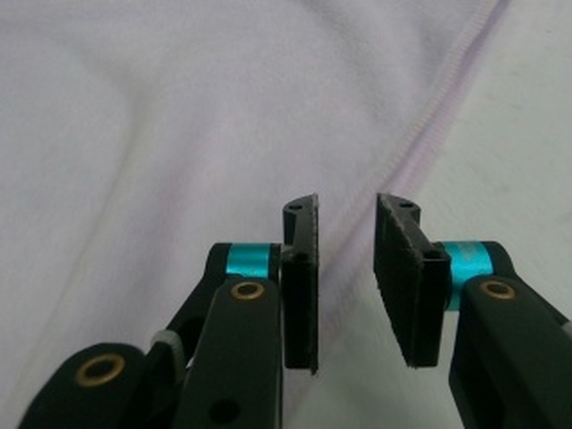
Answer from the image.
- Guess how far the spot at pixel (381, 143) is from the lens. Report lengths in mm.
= 158
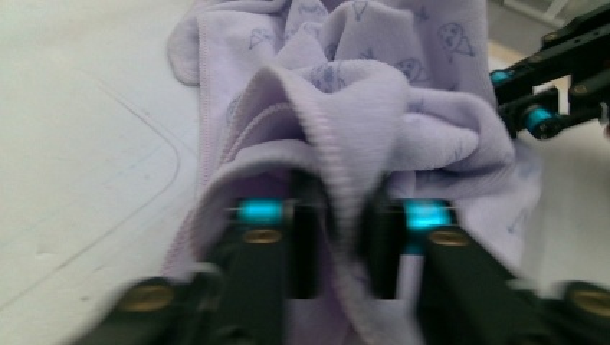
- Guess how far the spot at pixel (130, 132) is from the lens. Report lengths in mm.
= 180
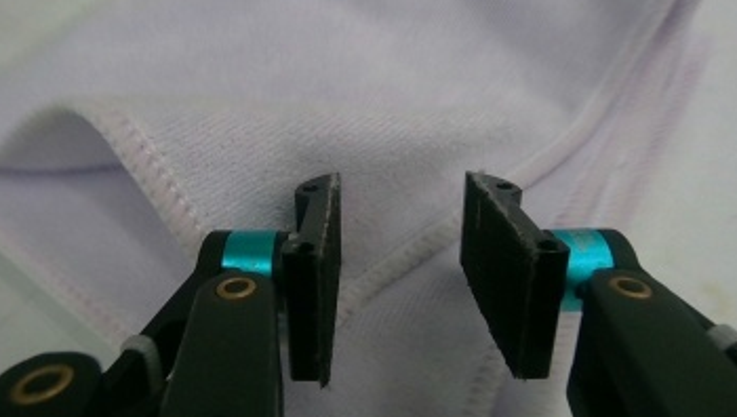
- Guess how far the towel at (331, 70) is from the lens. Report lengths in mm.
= 176
